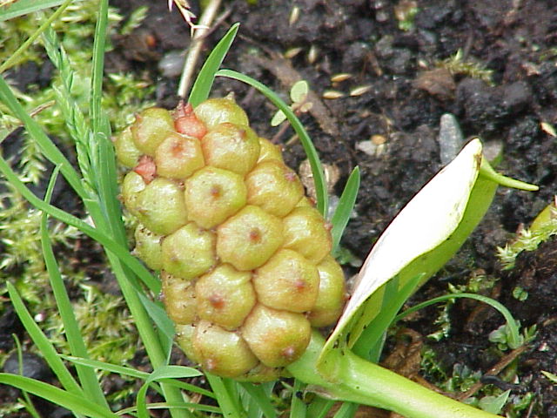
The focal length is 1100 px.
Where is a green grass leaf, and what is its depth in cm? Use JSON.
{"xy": [297, 129], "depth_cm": 15.3}
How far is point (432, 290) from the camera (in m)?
0.177
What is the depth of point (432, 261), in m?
0.148
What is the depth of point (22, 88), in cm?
20.2
